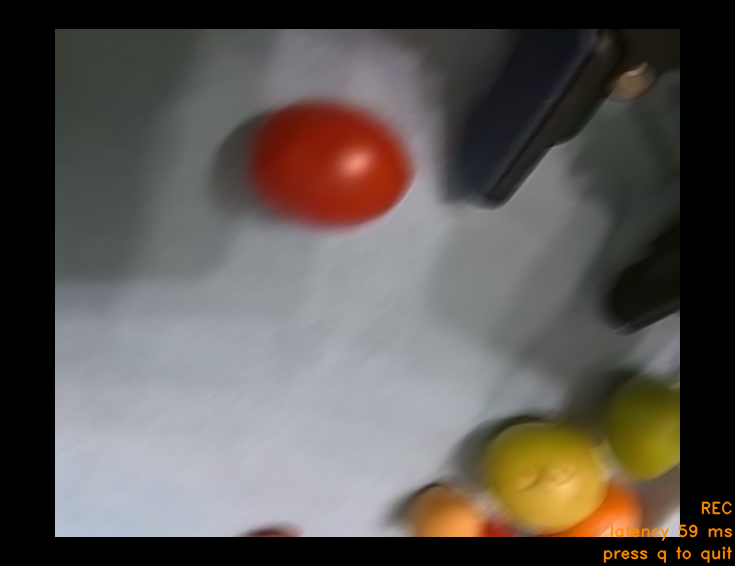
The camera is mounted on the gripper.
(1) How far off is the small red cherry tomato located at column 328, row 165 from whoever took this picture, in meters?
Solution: roughly 0.095 m
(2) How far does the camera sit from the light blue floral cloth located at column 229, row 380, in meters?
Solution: roughly 0.143 m
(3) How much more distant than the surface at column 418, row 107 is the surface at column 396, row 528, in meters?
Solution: roughly 0.078 m
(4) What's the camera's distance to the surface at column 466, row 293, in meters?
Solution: roughly 0.141 m
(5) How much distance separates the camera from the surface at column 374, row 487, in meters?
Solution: roughly 0.177 m
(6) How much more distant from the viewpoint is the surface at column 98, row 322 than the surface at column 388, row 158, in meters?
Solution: roughly 0.025 m
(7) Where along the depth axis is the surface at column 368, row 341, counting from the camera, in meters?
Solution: roughly 0.144 m
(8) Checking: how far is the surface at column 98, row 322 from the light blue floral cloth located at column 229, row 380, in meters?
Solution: roughly 0.039 m
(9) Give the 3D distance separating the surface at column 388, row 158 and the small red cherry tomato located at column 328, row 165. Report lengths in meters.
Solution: roughly 0.012 m
